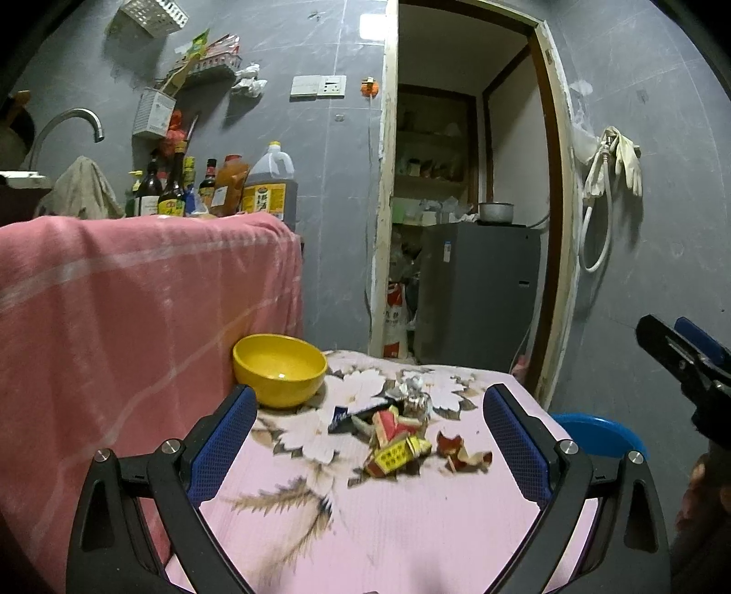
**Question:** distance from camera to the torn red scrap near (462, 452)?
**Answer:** 0.257 m

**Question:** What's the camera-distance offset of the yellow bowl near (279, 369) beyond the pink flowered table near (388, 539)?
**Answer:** 0.265 m

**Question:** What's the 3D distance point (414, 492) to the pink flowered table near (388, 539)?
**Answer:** 0.062 m

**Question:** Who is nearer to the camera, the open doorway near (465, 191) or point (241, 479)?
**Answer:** point (241, 479)

